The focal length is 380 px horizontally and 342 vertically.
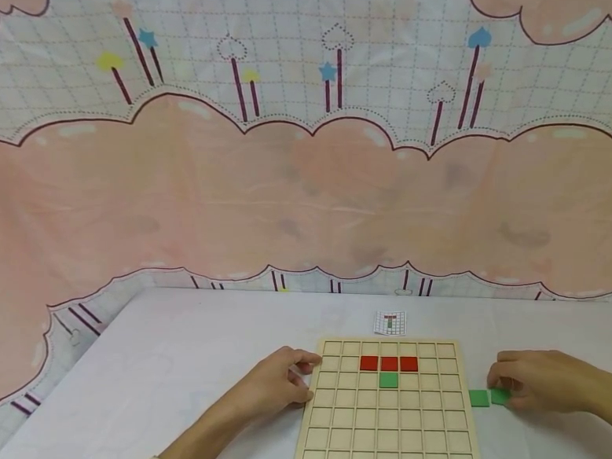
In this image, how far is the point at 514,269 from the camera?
577mm

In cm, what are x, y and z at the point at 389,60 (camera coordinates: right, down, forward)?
(9.3, -20.7, 41.8)

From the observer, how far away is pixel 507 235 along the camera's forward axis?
1.750 ft

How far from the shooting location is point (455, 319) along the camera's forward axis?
60.0 centimetres

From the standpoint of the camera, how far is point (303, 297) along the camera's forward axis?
69.9 cm

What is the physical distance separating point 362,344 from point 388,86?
16.20 inches

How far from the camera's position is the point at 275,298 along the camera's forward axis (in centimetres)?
70.6

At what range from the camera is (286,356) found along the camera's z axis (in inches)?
19.78

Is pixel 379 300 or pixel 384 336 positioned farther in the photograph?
pixel 379 300

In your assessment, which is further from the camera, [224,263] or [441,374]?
[224,263]

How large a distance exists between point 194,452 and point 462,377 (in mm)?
348

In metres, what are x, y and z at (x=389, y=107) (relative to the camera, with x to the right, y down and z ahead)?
(0.099, -0.160, 0.444)

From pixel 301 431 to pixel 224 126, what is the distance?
1.433 ft

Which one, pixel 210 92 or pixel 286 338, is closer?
pixel 210 92

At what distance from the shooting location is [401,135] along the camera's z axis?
0.460 metres

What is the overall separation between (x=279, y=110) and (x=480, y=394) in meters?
0.492

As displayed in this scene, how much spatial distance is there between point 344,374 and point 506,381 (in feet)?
0.764

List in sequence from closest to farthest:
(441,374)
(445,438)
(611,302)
(445,438)
(441,374)
(611,302)

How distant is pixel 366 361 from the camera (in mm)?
553

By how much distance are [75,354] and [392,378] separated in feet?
1.599

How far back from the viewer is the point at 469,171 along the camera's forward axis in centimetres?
47.8

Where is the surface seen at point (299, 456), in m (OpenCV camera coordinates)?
(-0.008, 0.305, 0.453)

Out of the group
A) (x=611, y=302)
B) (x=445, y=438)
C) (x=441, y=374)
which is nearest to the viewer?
(x=445, y=438)
